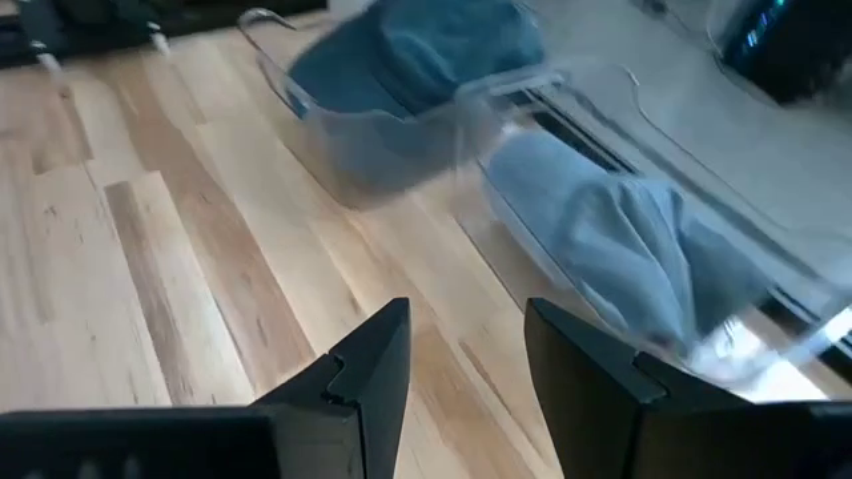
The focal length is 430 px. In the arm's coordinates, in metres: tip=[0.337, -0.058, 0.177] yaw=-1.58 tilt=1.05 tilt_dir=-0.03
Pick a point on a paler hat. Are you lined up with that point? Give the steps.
Paler hat: pixel (626, 253)
Going straight down, the gripper lands at: (439, 476)
Error right in the picture ≈ 0.117 m
Error up in the picture ≈ 0.114 m
Picture right, in the arm's axes = (cos(yaw), sin(yaw)) = (cos(-1.58), sin(-1.58)) = (-0.009, -1.000)
Picture up, in the arm's axes = (-sin(yaw), cos(yaw)) = (1.000, -0.009)
Move = error right * picture right + error up * picture up = 0.117 * (-0.009, -1.000) + 0.114 * (1.000, -0.009) = (0.113, -0.118) m
Target = tip + move = (0.337, -0.058) + (0.113, -0.118) = (0.450, -0.176) m
Length of the move = sqrt(0.113^2 + (-0.118)^2) = 0.163 m
Lined up (within 0.02 m)? 0.163 >= 0.02, so no
